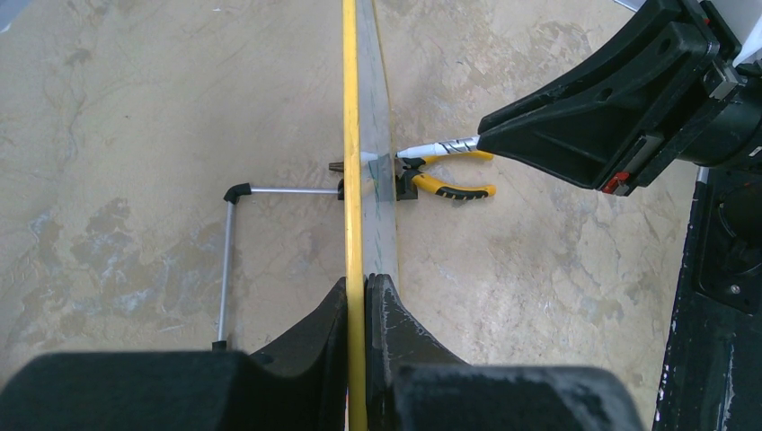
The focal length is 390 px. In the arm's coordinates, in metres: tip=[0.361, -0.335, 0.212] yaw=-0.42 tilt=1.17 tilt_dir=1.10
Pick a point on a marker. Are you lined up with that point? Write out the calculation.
Marker: pixel (456, 145)
Going straight down, the gripper lands at: (366, 282)
Gap right in the image ≈ 0.067 m
Gap up in the image ≈ 0.112 m
Image right, in the arm's axes = (cos(yaw), sin(yaw)) = (cos(-0.42), sin(-0.42)) = (0.913, -0.408)
Image up, in the arm's axes = (-sin(yaw), cos(yaw)) = (0.408, 0.913)
Move = gap right · image right + gap up · image up = 0.067 · (0.913, -0.408) + 0.112 · (0.408, 0.913) = (0.107, 0.075) m
New position = tip + move = (0.361, -0.335) + (0.107, 0.075) = (0.468, -0.260) m
Length of the move = √(0.107² + 0.075²) = 0.131 m
Lined up (within 0.02 m)? 0.131 ≥ 0.02, so no
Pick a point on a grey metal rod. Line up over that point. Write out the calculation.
Grey metal rod: pixel (231, 206)
Going straight down, the gripper lands at: (366, 282)
Gap right in the image ≈ -0.109 m
Gap up in the image ≈ 0.095 m
Image right, in the arm's axes = (cos(yaw), sin(yaw)) = (cos(-0.42), sin(-0.42)) = (0.913, -0.408)
Image up, in the arm's axes = (-sin(yaw), cos(yaw)) = (0.408, 0.913)
Move = gap right · image right + gap up · image up = -0.109 · (0.913, -0.408) + 0.095 · (0.408, 0.913) = (-0.061, 0.131) m
New position = tip + move = (0.361, -0.335) + (-0.061, 0.131) = (0.300, -0.204) m
Length of the move = √((-0.061)² + 0.131²) = 0.145 m
Lined up before moving (within 0.02 m)? 0.145 ≥ 0.02, so no
